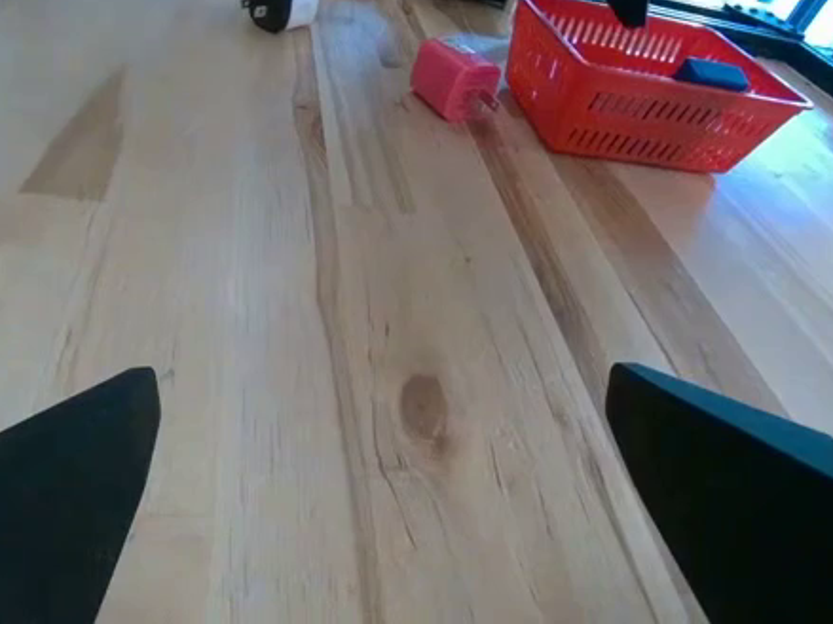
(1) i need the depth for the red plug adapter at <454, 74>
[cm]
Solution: about 34.1cm
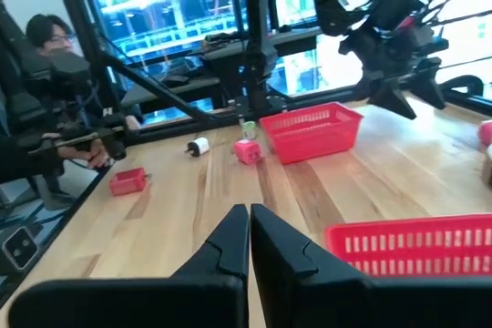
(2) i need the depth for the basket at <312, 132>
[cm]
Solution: about 47.4cm
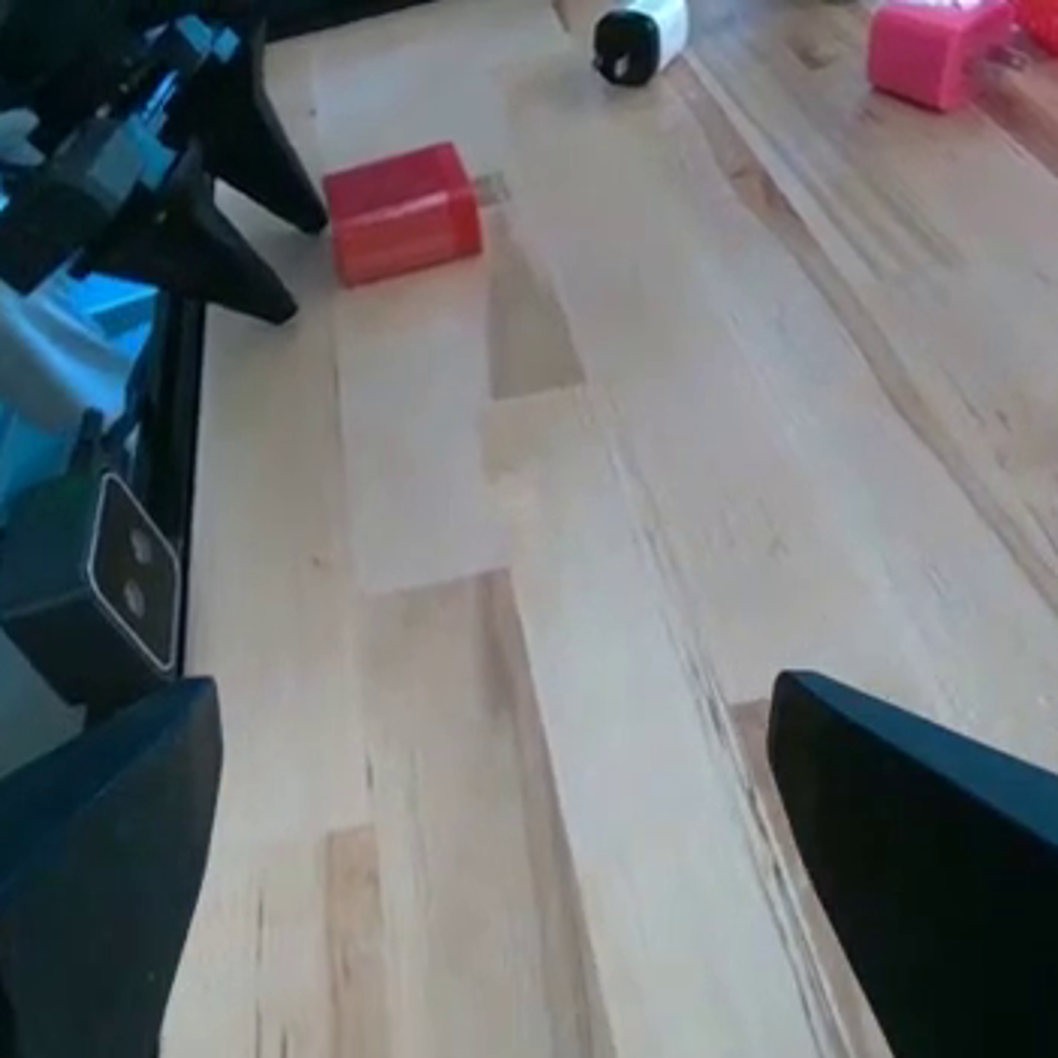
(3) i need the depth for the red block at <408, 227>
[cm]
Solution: about 36.8cm
